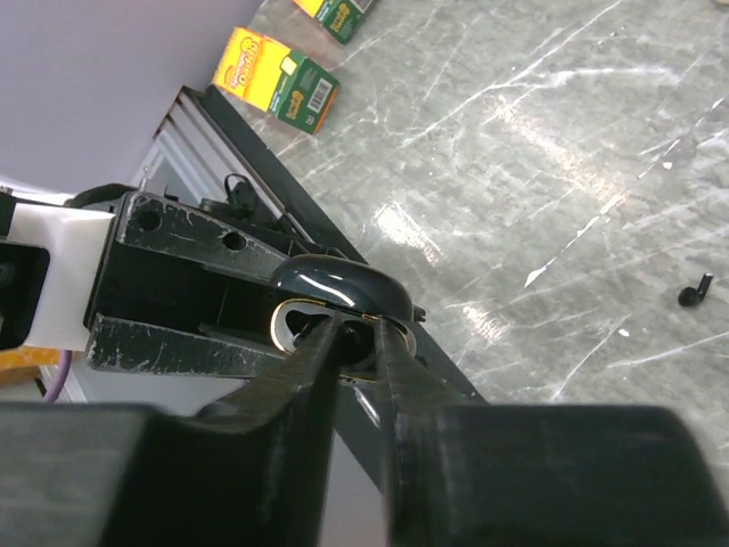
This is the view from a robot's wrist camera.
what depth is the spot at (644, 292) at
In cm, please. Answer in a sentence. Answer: Looking through the camera, the spot at (644, 292) is about 37.0 cm away.
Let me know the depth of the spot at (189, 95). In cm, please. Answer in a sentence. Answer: The estimated depth of the spot at (189, 95) from the camera is 66.2 cm.
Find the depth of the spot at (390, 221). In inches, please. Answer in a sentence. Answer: The distance from the camera to the spot at (390, 221) is 19.3 in.
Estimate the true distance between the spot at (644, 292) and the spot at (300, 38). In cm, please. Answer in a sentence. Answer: Measured point to point, the spot at (644, 292) and the spot at (300, 38) are 48.3 cm apart.
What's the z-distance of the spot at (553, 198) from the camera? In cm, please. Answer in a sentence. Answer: From where the picture was taken, the spot at (553, 198) is about 40.7 cm away.
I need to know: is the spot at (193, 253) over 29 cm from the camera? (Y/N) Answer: N
